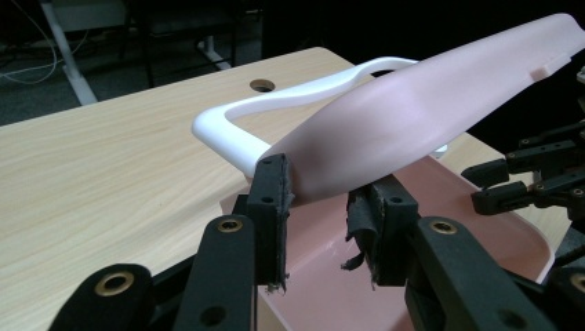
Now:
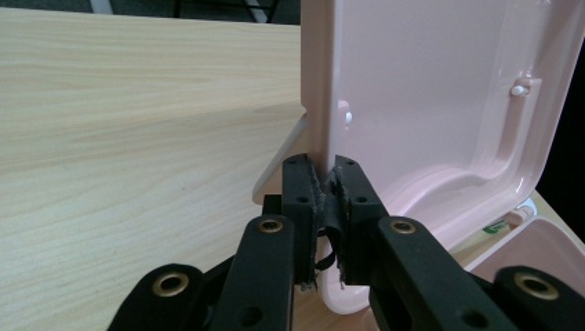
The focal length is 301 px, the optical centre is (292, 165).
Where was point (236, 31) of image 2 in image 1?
[183, 85]
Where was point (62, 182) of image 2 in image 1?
[76, 222]
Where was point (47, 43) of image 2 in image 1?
[46, 136]
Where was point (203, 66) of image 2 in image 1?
[162, 118]
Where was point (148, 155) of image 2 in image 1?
[131, 189]
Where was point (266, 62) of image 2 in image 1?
[211, 101]
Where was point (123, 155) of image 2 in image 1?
[114, 194]
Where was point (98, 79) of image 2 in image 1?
[86, 149]
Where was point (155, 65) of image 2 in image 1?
[125, 128]
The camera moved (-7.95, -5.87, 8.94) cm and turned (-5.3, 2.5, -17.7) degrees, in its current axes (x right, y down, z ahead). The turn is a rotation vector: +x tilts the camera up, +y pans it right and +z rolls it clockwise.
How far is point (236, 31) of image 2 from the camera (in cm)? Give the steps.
Match in image 1: (183, 85)
Lens distortion: small
Corrected for the turn = (183, 85) rotated by (5.3, -2.5, 17.7) degrees = (200, 20)
Parallax in x = 200 - 236 = -36 px
Pixels from centre = 200 - 292 = -92 px
Depth = (focal length * move right - pixels from centre * move ahead) / parallax = (301 * (-7.95) - (-92) * 8.94) / (-36) = (-2392.95 - (-822.48)) / (-36) = -1570.47 / (-36) = 43.6 cm
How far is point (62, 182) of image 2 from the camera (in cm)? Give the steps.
Match in image 1: (76, 222)
Lens distortion: small
Corrected for the turn = (76, 222) rotated by (5.3, -2.5, 17.7) degrees = (53, 123)
Parallax in y = 123 - 182 = -59 px
Pixels from centre = 123 - 165 = -42 px
Depth = (focal length * move down - pixels from centre * move ahead) / parallax = (301 * (-5.87) - (-42) * 8.94) / (-59) = (-1766.87 - (-375.48)) / (-59) = -1391.39 / (-59) = 23.6 cm
